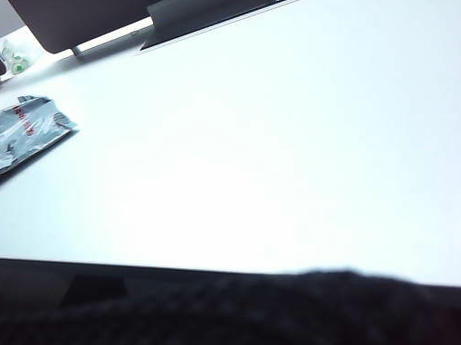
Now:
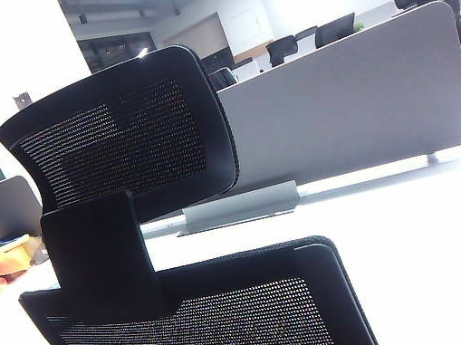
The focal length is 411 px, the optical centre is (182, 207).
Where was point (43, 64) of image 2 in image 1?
out of view
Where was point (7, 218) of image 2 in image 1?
out of view
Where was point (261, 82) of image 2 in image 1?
out of view
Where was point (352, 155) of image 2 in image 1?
out of view
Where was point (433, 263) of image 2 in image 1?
out of view
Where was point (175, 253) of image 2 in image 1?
[136, 73]
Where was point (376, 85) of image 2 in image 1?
out of view
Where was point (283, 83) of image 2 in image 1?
out of view
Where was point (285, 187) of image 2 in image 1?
out of view
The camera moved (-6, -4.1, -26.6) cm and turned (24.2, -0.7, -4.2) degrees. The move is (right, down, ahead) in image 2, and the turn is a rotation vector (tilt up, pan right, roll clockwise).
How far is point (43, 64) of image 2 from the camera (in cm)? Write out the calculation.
In image 1: out of view, so can't triangulate
Depth ≈ 400.3 cm
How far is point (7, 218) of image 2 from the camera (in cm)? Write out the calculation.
In image 1: out of view, so can't triangulate
Depth ≈ 186.1 cm
